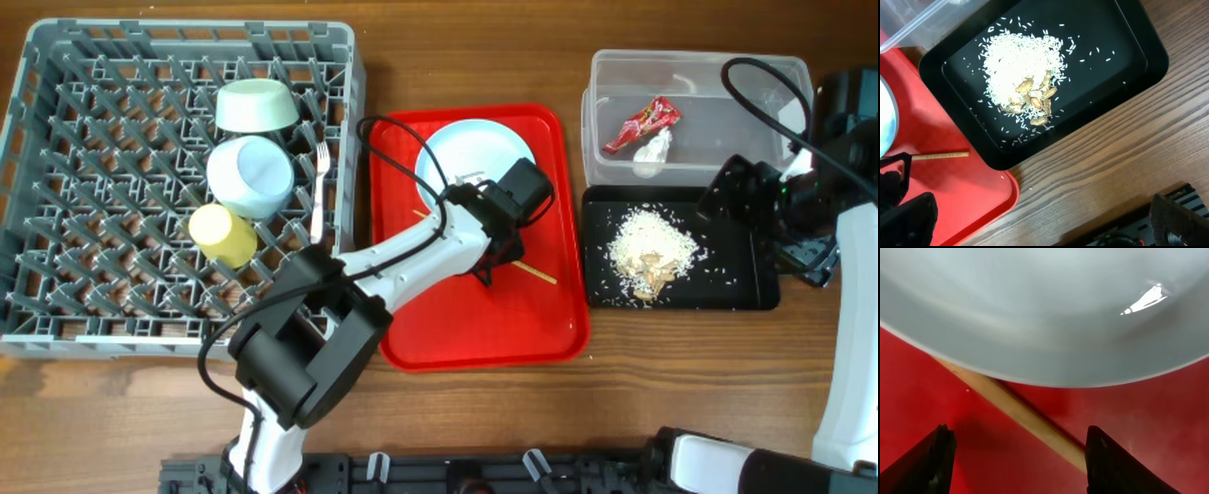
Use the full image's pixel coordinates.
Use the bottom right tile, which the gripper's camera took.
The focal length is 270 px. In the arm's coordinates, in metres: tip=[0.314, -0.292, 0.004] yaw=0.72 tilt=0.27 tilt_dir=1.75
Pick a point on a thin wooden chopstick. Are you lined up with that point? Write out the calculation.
Thin wooden chopstick: pixel (1019, 413)
Going straight down, the gripper lands at: (1014, 425)
Gap right in the picture ≈ 0.002 m
Gap up in the picture ≈ 0.005 m
Picture right, in the arm's axes = (cos(yaw), sin(yaw)) = (cos(0.72), sin(0.72)) = (0.752, 0.659)
Picture up, in the arm's axes = (-sin(yaw), cos(yaw)) = (-0.659, 0.752)
Move = gap right × picture right + gap up × picture up = 0.002 × (0.752, 0.659) + 0.005 × (-0.659, 0.752) = (-0.002, 0.005) m
New position = tip + move = (0.314, -0.292) + (-0.002, 0.005) = (0.312, -0.287) m
Length of the move = √((-0.002)² + 0.005²) = 0.005 m
Lined up (within 0.02 m)? 0.005 < 0.02, so yes
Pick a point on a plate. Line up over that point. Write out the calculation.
Plate: pixel (1028, 279)
Going straight down, the gripper lands at: (1014, 425)
Gap right in the picture ≈ 0.004 m
Gap up in the picture ≈ 0.056 m
Picture right, in the arm's axes = (cos(yaw), sin(yaw)) = (cos(0.72), sin(0.72)) = (0.752, 0.659)
Picture up, in the arm's axes = (-sin(yaw), cos(yaw)) = (-0.659, 0.752)
Move = gap right × picture right + gap up × picture up = 0.004 × (0.752, 0.659) + 0.056 × (-0.659, 0.752) = (-0.034, 0.045) m
New position = tip + move = (0.314, -0.292) + (-0.034, 0.045) = (0.280, -0.247) m
Length of the move = √((-0.034)² + 0.045²) = 0.056 m
Lined up before moving (within 0.02 m)? 0.056 ≥ 0.02, so no
